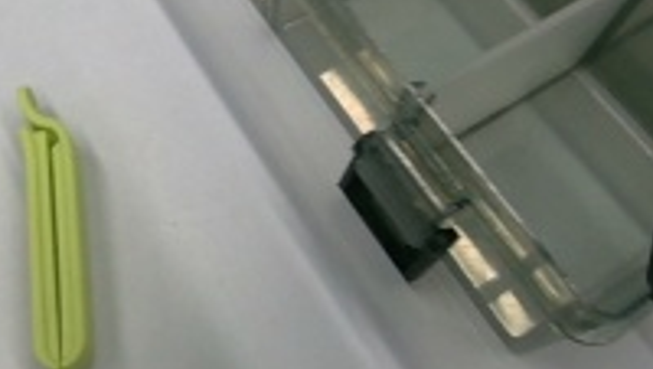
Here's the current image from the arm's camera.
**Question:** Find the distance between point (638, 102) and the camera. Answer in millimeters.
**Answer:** about 177 millimeters

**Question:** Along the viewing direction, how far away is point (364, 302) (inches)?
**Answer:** about 6.3 inches

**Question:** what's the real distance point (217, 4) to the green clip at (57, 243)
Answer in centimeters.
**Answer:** about 7.7 centimeters

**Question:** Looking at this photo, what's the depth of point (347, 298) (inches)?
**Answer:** about 6.3 inches

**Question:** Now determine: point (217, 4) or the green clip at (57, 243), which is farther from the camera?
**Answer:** point (217, 4)

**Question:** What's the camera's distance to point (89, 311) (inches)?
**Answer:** about 5.7 inches

